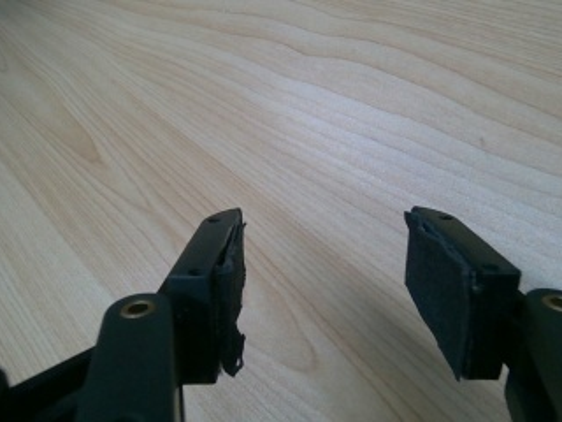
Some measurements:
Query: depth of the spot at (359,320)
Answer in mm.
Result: 129 mm
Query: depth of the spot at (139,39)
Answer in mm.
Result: 241 mm
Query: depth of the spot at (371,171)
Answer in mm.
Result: 152 mm
